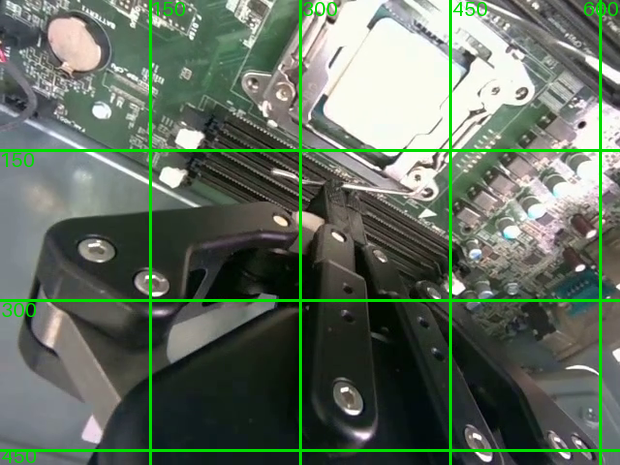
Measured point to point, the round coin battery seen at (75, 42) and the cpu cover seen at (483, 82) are 15.9 cm apart.
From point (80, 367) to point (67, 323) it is 0.8 cm.
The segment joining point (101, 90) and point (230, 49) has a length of 6.0 cm.
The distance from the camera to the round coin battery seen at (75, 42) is 14.7 cm.
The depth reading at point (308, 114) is 15.7 cm.
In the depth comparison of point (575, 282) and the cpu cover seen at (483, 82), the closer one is the cpu cover seen at (483, 82).
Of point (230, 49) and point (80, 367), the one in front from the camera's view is point (80, 367).
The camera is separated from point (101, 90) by 16.3 cm.
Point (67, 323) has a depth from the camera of 6.7 cm.
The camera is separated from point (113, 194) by 16.8 cm.
